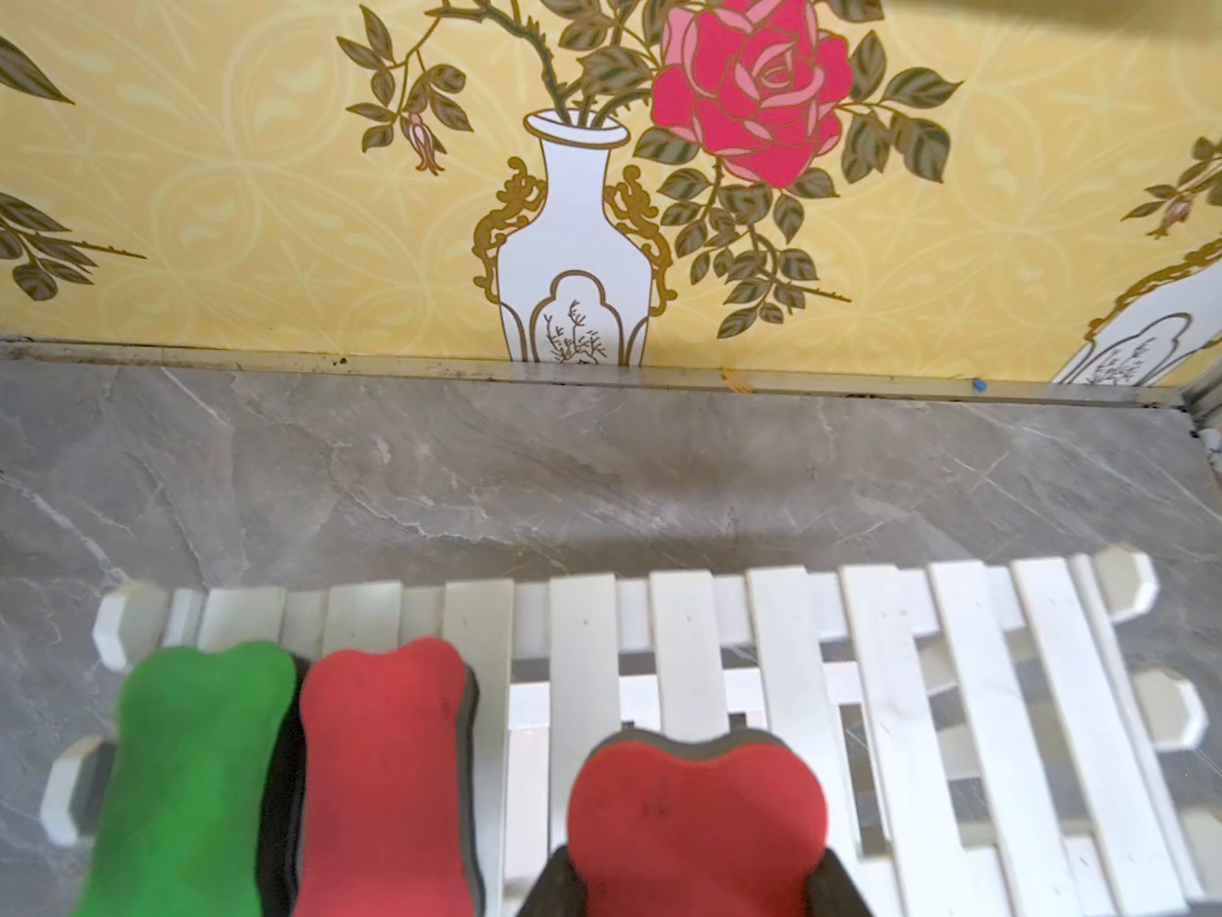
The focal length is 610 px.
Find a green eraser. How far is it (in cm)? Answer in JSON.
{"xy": [176, 828], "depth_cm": 13.4}
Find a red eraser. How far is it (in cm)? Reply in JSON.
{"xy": [694, 808], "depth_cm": 8.5}
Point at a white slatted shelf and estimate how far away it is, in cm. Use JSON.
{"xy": [971, 722], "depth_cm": 18.7}
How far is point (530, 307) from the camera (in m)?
0.526
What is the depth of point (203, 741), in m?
0.141
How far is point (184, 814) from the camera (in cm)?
13.5
